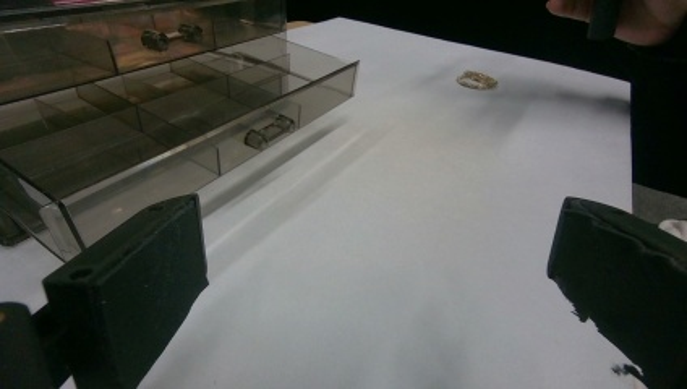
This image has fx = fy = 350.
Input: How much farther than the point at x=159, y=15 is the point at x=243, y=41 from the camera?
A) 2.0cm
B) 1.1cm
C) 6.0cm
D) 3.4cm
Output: C)
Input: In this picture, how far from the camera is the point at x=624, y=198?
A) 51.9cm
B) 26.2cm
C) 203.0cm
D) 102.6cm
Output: B)
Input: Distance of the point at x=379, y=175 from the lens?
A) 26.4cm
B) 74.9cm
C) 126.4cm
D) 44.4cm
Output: A)
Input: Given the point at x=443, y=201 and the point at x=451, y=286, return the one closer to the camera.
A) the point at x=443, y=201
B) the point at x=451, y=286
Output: B)
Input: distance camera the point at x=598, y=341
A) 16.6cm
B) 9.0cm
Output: A)
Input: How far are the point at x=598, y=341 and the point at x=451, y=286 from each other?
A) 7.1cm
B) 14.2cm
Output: A)
